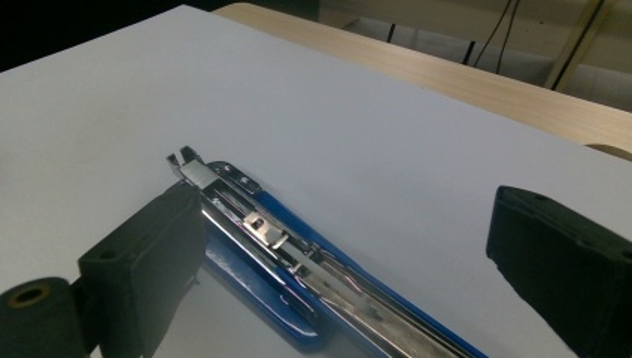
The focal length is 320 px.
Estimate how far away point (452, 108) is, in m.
0.270
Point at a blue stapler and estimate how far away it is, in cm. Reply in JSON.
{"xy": [316, 296], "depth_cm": 13.7}
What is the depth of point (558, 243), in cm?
7.0
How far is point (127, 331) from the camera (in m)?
0.060
